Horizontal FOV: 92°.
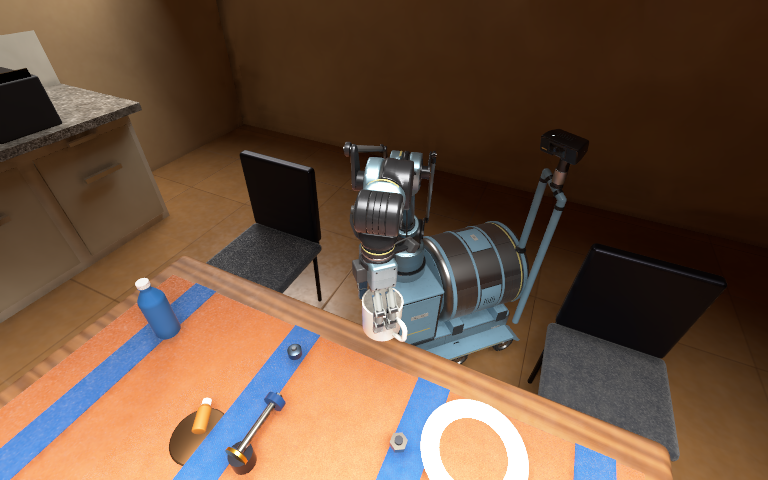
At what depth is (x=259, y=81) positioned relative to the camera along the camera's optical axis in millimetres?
4009

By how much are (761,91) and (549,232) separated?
2.153 metres

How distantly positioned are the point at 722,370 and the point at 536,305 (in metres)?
1.002

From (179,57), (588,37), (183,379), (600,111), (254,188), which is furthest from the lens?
(179,57)

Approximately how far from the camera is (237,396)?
107.8cm

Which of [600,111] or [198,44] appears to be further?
[198,44]

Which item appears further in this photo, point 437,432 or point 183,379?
point 183,379

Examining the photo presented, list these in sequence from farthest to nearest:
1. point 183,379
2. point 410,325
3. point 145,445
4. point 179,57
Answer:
point 179,57 > point 410,325 > point 183,379 > point 145,445

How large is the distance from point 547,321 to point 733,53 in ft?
6.801

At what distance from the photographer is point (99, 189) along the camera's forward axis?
2.442m

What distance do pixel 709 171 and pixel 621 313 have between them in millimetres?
2092

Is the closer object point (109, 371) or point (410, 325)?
point (109, 371)

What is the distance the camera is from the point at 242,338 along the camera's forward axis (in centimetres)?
123.0

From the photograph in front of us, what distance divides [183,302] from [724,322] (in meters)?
3.030

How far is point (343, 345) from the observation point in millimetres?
1230

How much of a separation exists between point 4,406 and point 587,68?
3.504 m

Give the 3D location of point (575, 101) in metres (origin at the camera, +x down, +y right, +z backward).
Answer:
(-1.071, 1.480, -2.873)

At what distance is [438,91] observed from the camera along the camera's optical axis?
3.269 m

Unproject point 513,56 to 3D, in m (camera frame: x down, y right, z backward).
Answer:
(-1.419, 1.001, -2.873)

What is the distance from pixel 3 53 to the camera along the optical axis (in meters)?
2.367

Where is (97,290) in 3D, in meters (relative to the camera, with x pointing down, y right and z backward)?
(0.323, -1.833, -2.377)

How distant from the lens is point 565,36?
2.665m

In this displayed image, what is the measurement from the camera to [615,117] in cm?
282.4
